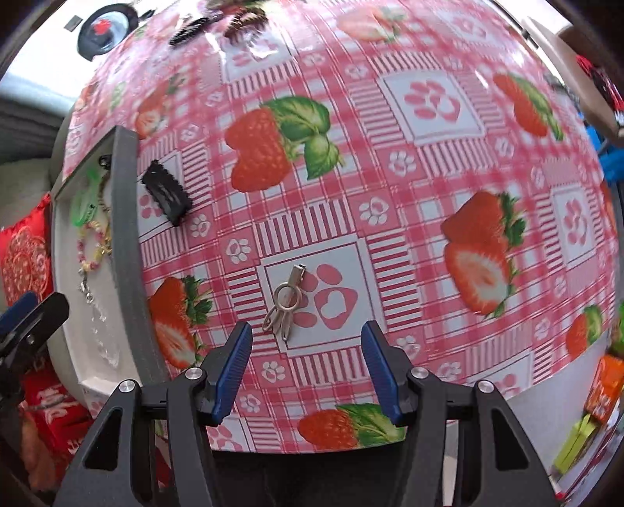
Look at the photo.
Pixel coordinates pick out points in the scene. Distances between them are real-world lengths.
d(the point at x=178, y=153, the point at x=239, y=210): 9.4 centimetres
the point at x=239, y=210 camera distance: 16.9 centimetres
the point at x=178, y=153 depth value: 18.2 centimetres
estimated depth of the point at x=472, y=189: 13.3 centimetres
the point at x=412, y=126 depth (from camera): 14.1 centimetres
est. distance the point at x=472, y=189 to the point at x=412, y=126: 6.2 centimetres
